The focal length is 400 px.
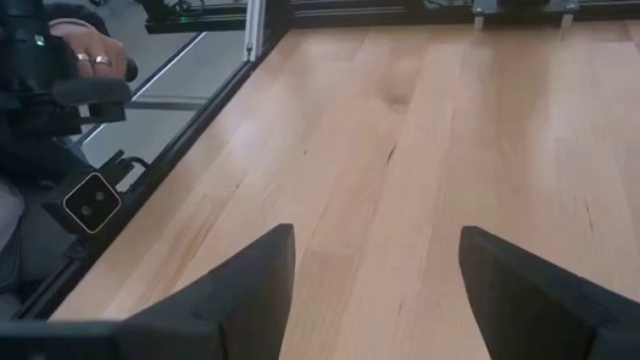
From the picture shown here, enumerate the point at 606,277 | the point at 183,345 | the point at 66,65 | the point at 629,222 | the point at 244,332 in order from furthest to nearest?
the point at 66,65 > the point at 629,222 > the point at 606,277 > the point at 244,332 > the point at 183,345

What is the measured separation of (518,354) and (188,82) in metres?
2.731

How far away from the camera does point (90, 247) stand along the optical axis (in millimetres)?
365

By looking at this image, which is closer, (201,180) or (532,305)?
(532,305)

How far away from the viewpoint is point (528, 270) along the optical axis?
76 mm

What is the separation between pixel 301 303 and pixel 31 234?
78.7cm

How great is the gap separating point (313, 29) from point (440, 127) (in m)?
0.339

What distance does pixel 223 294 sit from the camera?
0.068 meters

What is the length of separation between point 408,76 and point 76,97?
35.5cm

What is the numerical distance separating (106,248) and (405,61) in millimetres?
407

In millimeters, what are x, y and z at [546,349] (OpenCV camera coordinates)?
(40, 30, 68)

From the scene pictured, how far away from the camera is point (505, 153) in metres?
0.362

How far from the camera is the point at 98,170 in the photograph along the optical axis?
0.375 m

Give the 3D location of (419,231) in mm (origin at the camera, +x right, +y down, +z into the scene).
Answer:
(81, 41, 316)

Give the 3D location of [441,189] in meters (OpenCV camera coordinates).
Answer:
(0.107, 0.009, 0.344)

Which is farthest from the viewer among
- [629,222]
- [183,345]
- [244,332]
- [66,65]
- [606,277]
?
[66,65]

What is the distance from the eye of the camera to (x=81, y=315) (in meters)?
0.322

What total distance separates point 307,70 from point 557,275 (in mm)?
512

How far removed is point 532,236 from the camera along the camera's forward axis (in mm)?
292

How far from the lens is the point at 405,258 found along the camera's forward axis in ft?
0.984

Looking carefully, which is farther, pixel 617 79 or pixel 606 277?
pixel 617 79

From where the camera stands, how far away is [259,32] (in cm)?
61.7

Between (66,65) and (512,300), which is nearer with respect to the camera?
(512,300)
